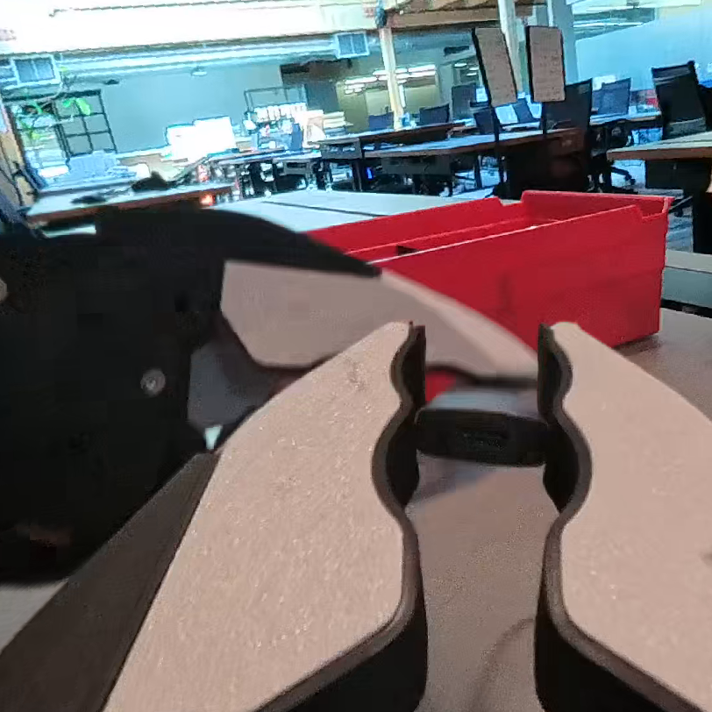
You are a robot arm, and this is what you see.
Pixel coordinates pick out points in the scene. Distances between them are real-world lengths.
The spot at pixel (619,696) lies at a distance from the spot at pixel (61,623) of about 56 mm.
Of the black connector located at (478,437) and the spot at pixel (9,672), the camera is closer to the spot at pixel (9,672).
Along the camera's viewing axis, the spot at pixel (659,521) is 78 mm out.
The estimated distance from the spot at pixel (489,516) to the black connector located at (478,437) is 224 mm.
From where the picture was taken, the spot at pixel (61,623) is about 77 mm away.
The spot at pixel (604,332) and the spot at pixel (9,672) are 475 mm apart.
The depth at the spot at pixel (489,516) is 322 mm.
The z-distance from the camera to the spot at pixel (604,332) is 492 mm.
